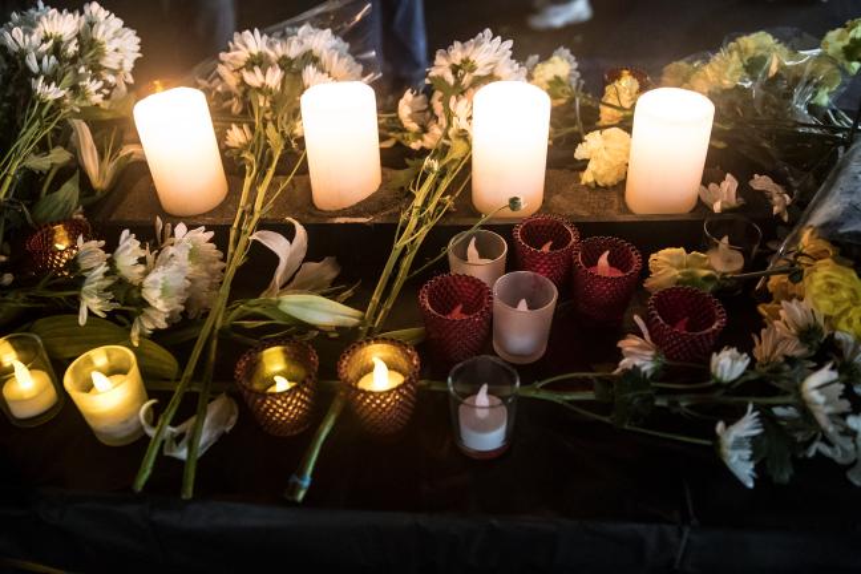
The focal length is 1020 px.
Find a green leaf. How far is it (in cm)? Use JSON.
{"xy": [101, 335], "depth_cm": 77.0}
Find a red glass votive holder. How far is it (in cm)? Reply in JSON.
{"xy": [282, 391], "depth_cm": 68.8}
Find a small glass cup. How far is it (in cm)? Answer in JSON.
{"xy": [488, 415], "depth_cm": 69.9}
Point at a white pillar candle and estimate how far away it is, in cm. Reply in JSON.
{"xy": [509, 146], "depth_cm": 84.1}
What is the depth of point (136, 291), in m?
0.738
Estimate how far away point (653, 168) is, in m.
0.854
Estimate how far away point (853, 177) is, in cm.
76.3
